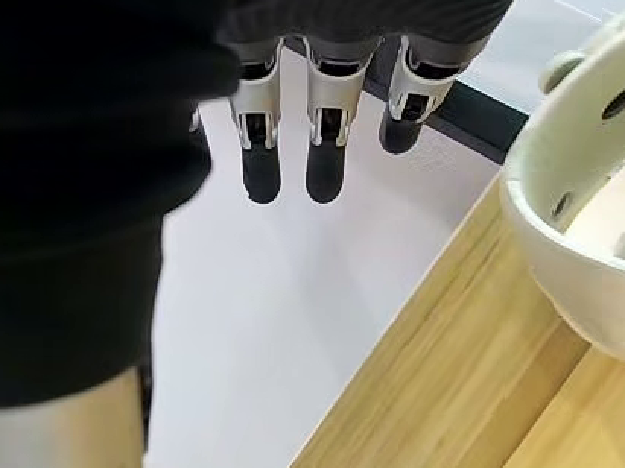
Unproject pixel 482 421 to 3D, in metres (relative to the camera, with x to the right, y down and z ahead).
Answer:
(0.083, 0.092, 0.231)

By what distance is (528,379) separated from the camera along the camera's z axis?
218 mm

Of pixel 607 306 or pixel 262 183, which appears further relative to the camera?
pixel 262 183

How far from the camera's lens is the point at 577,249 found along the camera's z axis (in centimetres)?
11.3

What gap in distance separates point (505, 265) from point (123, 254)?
22.2cm

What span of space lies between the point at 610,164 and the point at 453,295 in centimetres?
12.1

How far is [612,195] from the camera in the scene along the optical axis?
0.14 metres

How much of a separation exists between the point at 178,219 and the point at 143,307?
0.30 meters

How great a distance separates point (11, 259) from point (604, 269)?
106mm

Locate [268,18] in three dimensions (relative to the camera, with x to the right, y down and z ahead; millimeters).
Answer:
(-7, -34, 71)

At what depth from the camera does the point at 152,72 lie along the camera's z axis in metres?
0.05

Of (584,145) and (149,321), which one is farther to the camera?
(584,145)

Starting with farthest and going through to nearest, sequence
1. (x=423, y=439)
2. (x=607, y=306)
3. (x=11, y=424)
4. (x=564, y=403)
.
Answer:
(x=423, y=439) → (x=564, y=403) → (x=607, y=306) → (x=11, y=424)

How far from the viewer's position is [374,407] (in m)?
0.25

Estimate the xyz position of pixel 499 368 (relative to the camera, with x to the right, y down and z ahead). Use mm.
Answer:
(92, 67, 234)

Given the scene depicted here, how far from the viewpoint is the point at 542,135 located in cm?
13.5

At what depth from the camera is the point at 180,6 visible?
47mm

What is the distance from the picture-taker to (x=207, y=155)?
0.06 m

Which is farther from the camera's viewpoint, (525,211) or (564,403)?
(564,403)

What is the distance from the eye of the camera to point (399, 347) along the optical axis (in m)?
0.25

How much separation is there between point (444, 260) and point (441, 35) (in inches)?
7.21

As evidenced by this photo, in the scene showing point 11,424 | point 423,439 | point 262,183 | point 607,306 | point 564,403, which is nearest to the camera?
point 11,424
